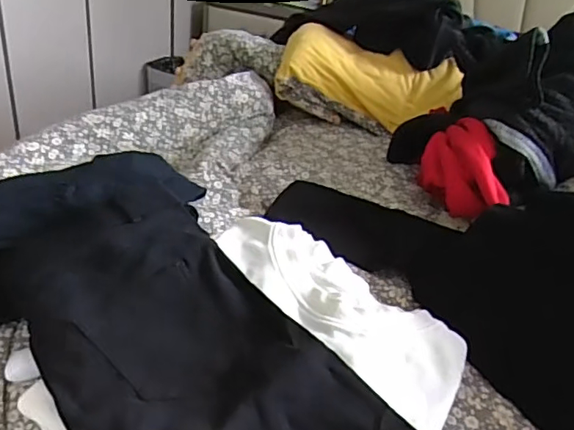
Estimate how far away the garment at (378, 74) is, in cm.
100.8
